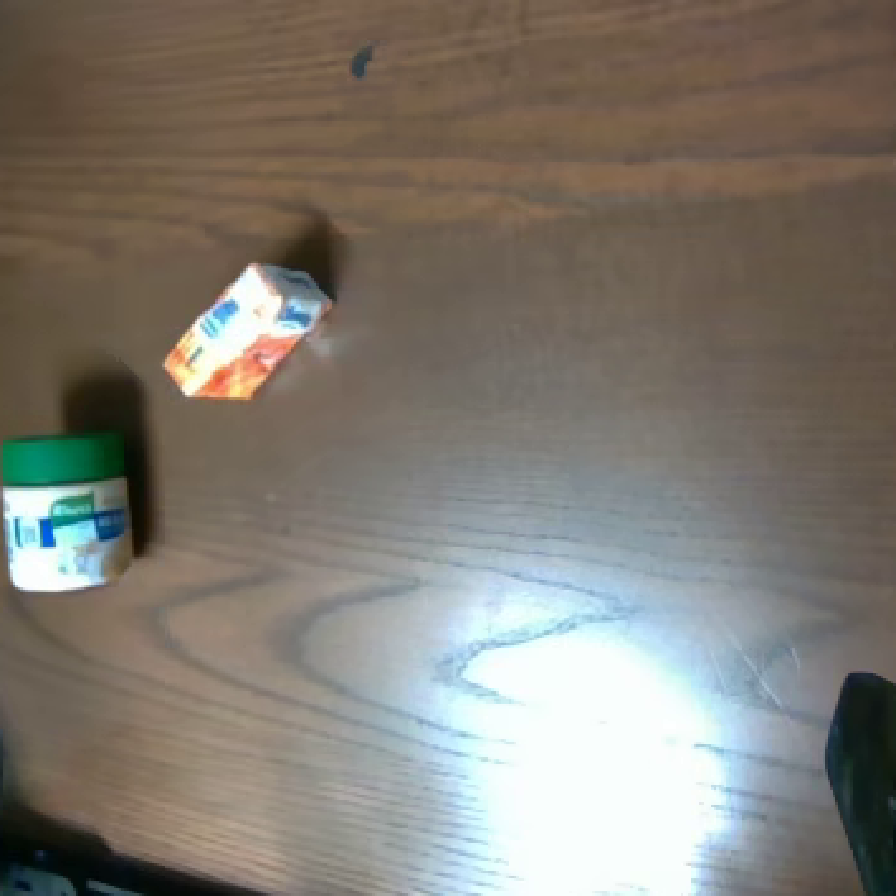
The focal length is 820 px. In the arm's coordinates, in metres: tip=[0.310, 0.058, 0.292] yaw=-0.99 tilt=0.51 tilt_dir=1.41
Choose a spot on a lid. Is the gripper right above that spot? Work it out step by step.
Lid: pixel (39, 459)
Where the gripper would land: (658, 473)
Error right in the image ≈ -0.314 m
Error up in the image ≈ -0.003 m
Image right, in the arm's axes = (cos(yaw), sin(yaw)) = (cos(-0.99), sin(-0.99)) = (0.549, -0.836)
Image up, in the arm's axes = (-sin(yaw), cos(yaw)) = (0.836, 0.549)
Move = error right × image right + error up × image up = -0.314 × (0.549, -0.836) + (-0.003) × (0.836, 0.549) = (-0.175, 0.261) m
Goal = tip + move = (0.310, 0.058) + (-0.175, 0.261) = (0.135, 0.319) m
Length of the move = √((-0.175)² + 0.261²) = 0.314 m
Lined up (within 0.02 m)? 0.314 ≥ 0.02, so no
